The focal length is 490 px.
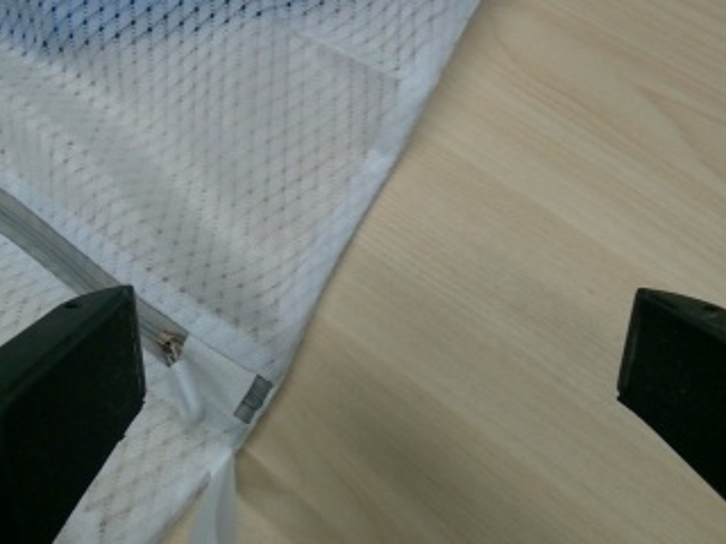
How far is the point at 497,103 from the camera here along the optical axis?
19.9 cm

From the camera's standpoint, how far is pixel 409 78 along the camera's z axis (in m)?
0.193

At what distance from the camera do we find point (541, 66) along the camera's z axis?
8.09 inches

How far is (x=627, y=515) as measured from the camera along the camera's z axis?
6.30 inches

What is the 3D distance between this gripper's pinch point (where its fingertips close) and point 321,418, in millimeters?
65

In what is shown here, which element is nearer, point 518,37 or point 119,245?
point 119,245

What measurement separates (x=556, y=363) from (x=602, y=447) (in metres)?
0.030

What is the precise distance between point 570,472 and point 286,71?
0.173 meters

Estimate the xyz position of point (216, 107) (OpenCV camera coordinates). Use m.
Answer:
(-0.056, -0.063, 0.184)

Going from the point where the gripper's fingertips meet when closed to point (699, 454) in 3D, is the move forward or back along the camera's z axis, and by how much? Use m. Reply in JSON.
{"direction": "back", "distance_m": 0.031}

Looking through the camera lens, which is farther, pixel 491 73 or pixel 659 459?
pixel 491 73

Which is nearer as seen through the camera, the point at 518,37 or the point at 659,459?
the point at 659,459

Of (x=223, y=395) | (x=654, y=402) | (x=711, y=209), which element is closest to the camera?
(x=654, y=402)

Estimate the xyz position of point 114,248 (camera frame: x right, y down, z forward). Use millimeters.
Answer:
(-85, -8, 164)

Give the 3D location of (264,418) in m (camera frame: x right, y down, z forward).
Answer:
(-0.033, 0.048, 0.160)

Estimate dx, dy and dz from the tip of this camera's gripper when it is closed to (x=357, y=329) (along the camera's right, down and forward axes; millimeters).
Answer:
(-5, 11, 58)

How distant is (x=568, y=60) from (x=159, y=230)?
17.6 centimetres

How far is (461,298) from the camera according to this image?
176 millimetres

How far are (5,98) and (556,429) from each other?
23.0 cm

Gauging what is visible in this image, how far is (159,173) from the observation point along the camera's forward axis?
0.179 metres

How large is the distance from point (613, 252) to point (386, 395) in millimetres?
99

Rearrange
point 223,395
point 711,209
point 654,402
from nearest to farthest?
point 654,402 < point 223,395 < point 711,209

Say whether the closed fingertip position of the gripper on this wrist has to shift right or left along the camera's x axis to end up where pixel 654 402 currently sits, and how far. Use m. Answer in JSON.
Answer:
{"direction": "right", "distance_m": 0.049}

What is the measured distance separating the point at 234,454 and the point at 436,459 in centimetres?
6.5

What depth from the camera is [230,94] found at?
0.184m

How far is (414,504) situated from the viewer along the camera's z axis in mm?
157

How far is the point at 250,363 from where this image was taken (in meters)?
0.159
